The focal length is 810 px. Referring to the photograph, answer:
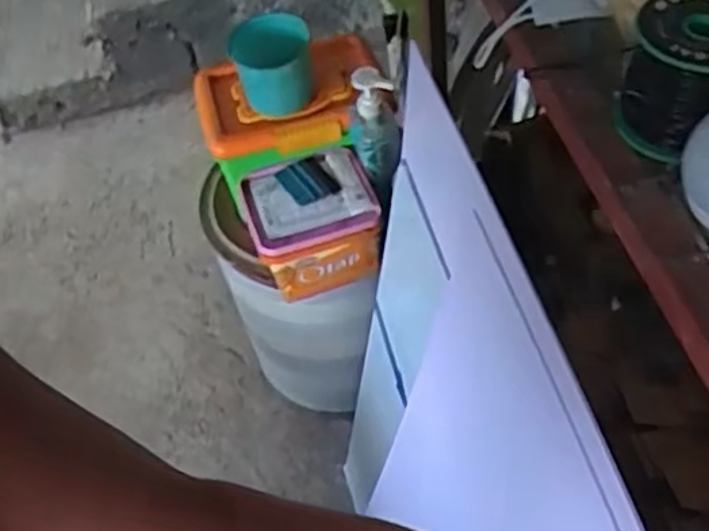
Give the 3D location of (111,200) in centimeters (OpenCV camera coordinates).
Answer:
(-62.4, -16.6, 210.9)

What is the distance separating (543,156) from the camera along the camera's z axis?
2.981 feet

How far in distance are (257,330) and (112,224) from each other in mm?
744

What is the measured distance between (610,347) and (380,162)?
49.5 centimetres

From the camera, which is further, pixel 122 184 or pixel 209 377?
pixel 122 184

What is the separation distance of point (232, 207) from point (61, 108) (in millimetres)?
1145

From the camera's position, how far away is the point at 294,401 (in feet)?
5.345

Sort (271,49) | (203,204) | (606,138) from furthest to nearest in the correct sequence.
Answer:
(203,204) > (271,49) > (606,138)

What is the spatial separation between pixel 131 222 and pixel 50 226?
0.223m

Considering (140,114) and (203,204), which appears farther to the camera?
(140,114)

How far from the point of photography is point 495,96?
69.33 inches

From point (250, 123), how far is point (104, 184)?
1.038m

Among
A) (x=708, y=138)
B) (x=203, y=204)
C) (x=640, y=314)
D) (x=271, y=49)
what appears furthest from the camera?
(x=203, y=204)

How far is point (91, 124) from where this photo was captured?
2239 mm

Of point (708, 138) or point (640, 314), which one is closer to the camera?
point (708, 138)

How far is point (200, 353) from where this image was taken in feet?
5.808

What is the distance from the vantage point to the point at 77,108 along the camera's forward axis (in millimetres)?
2271

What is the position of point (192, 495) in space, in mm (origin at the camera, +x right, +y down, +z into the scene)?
(-79, 112, 395)

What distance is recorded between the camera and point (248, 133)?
1251 mm

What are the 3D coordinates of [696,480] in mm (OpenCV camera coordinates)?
(279, 176, 652)

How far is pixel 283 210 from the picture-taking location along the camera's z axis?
3.902ft

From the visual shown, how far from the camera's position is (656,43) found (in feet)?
1.372

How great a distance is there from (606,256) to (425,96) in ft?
0.866
